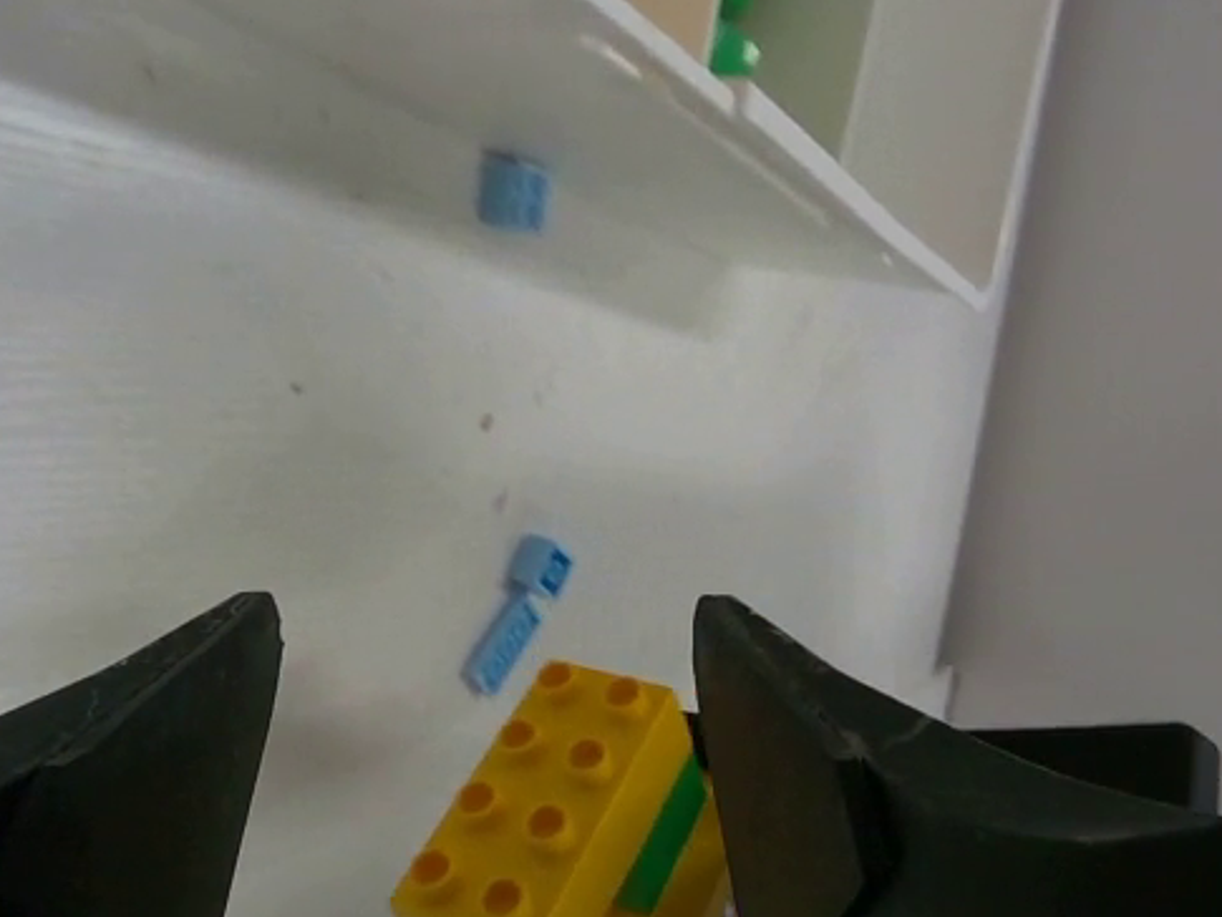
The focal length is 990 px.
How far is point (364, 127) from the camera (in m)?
0.234
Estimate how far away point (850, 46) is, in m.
0.285
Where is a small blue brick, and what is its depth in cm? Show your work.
Position in the image: (500, 651)
Endpoints: (474, 690), (532, 598)
Size in the image = sqrt((532 - 474)**2 + (690 - 598)**2) = 109 px
Real size ~ 3.5 cm
Depth = focal length * real size / size in the image = 990 * 3.5 / 109 = 31.8 cm
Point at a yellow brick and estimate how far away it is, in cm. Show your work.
Position in the image: (512, 885)
Endpoints: (469, 780), (630, 863)
Size in the image = sqrt((630 - 469)**2 + (863 - 780)**2) = 181 px
Real size ~ 3.5 cm
Depth = focal length * real size / size in the image = 990 * 3.5 / 181 = 19.1 cm
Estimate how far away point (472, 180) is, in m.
0.265
